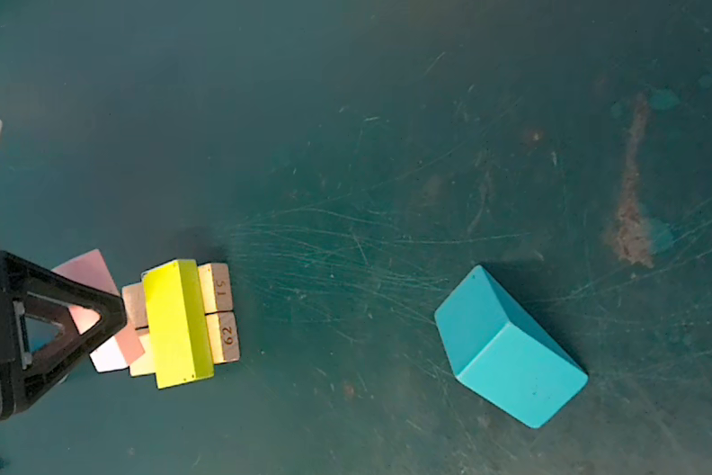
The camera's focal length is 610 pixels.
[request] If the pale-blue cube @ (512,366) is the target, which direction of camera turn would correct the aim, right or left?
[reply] right
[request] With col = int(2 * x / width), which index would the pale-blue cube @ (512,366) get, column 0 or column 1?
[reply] column 1
